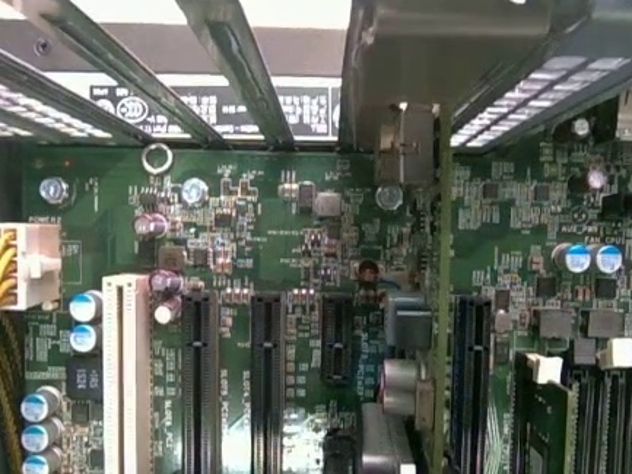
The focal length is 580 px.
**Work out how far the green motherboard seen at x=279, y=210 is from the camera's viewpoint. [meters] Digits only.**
0.175

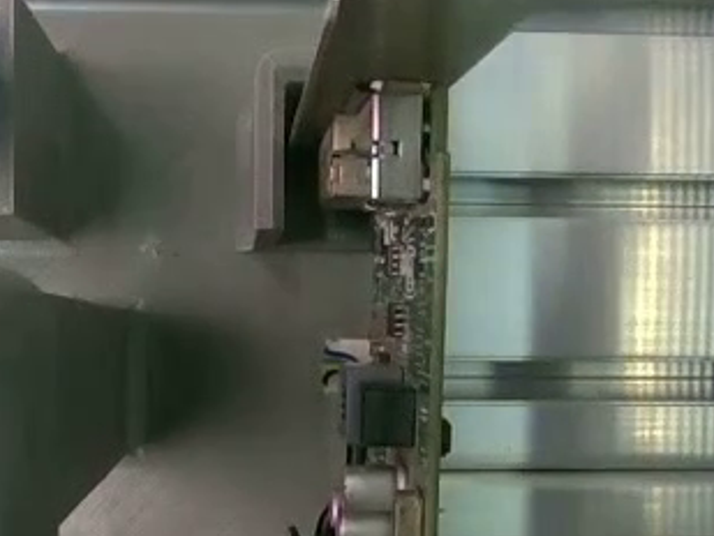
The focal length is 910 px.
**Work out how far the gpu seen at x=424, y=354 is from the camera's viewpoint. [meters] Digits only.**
0.115

